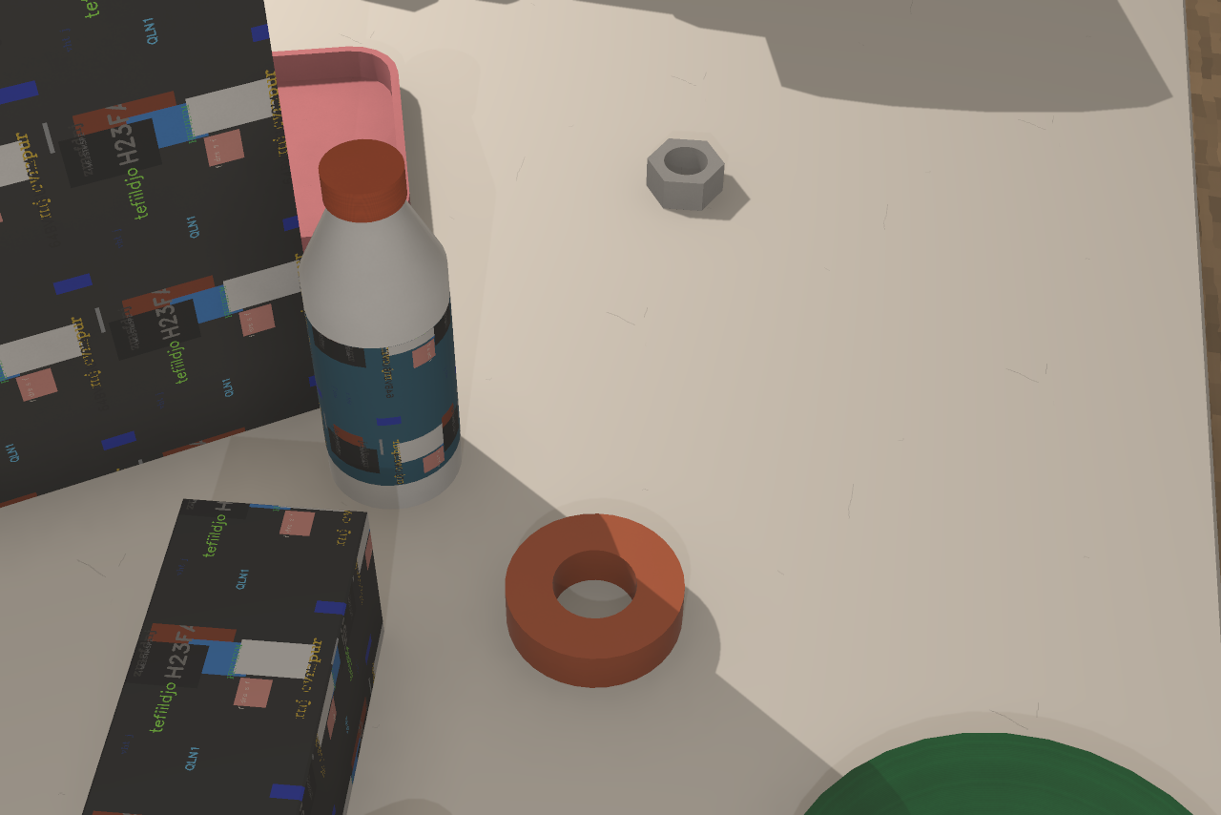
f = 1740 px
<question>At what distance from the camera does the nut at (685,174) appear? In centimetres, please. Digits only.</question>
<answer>84.8</answer>
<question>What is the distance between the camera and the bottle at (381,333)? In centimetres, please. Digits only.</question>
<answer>63.1</answer>
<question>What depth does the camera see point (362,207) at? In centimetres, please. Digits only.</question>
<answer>60.2</answer>
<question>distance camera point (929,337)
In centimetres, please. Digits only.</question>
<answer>77.5</answer>
